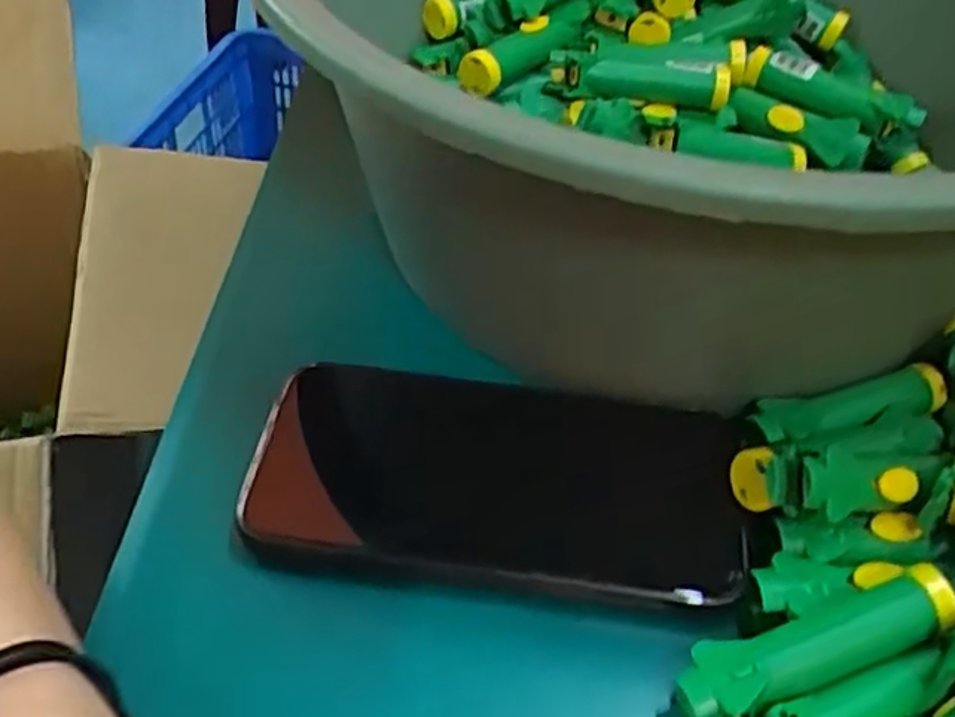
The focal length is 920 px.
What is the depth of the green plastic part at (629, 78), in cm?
41.2
